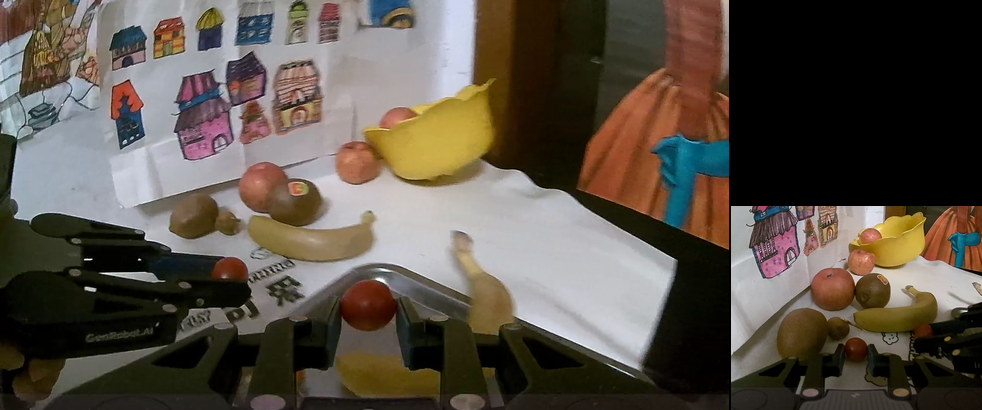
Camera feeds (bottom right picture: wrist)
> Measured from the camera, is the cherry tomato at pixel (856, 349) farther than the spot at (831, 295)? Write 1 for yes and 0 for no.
0
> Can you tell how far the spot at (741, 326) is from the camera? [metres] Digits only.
0.114
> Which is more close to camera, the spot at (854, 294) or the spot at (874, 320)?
spot at (874, 320)
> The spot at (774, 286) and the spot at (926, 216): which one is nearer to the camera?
spot at (774, 286)
